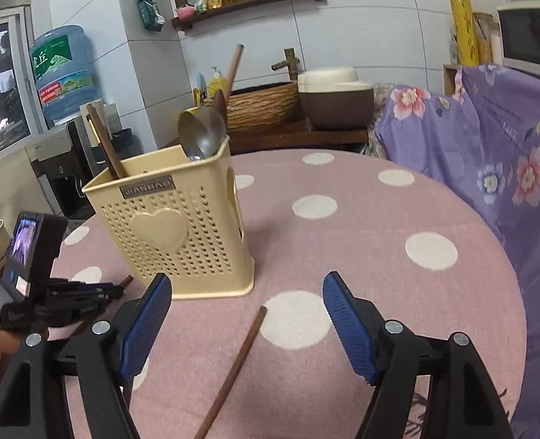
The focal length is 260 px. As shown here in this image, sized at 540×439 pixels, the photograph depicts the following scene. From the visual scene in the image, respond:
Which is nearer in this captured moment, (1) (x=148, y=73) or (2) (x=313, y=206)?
(2) (x=313, y=206)

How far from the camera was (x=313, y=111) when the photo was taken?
27.85 inches

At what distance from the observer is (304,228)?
1.157 ft

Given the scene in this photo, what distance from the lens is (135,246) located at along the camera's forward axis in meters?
0.230

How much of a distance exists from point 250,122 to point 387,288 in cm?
71.4

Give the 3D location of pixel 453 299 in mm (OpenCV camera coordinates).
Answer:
(190, 83, 204)

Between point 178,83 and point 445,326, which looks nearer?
point 445,326

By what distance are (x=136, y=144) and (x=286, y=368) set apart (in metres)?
1.062

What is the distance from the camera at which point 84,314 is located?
180 mm

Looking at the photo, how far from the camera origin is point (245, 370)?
0.633ft

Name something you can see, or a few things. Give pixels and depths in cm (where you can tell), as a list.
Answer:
- dark wooden chopstick (107, 144): 23.0 cm
- cream perforated utensil holder (180, 223): 21.3 cm
- purple floral cloth (517, 190)
- metal spoon (201, 136): 21.1 cm
- round table (392, 294): 23.2 cm

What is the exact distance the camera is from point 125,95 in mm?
829

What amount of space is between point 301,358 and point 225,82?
1197 mm

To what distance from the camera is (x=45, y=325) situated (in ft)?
0.473

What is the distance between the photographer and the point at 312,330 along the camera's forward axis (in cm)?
21.9

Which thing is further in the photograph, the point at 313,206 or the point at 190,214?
the point at 313,206

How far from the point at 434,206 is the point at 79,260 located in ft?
1.972

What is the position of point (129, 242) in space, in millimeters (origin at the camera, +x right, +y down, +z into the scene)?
(-140, 24, 228)
